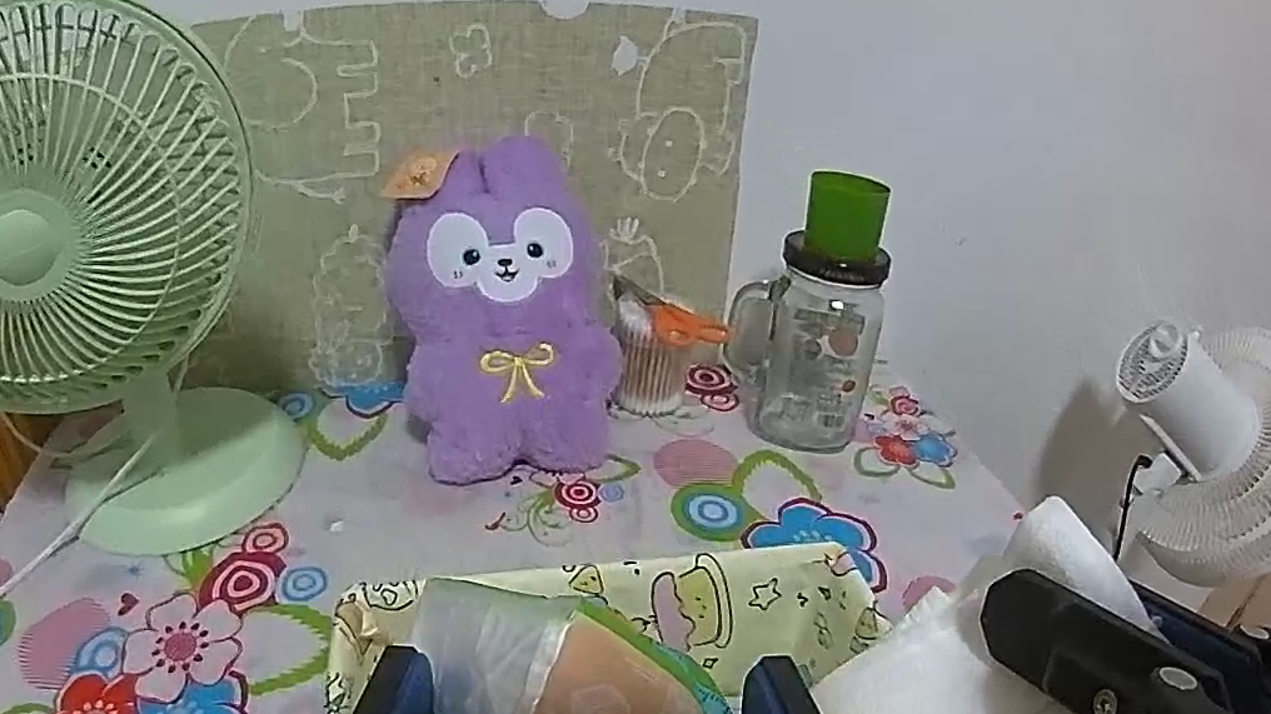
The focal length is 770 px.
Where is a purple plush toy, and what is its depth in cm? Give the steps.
Position in the image: (493, 268)
Edges: (407, 326), (597, 294)
Apparent span = √((597 − 407)² + (326 − 294)²) = 193 px
Physical span ≈ 12.0 cm
Distance = focal length × physical span ÷ apparent span = 770 × 12.0 ÷ 193 = 47.9 cm
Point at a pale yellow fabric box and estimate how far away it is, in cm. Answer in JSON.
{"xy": [743, 607], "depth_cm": 29.4}
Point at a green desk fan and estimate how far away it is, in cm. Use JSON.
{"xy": [48, 171], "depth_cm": 24.6}
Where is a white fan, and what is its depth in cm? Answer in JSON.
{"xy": [1236, 528], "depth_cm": 53.8}
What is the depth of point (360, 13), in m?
0.426
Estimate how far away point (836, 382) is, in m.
0.487
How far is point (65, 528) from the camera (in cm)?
40.4
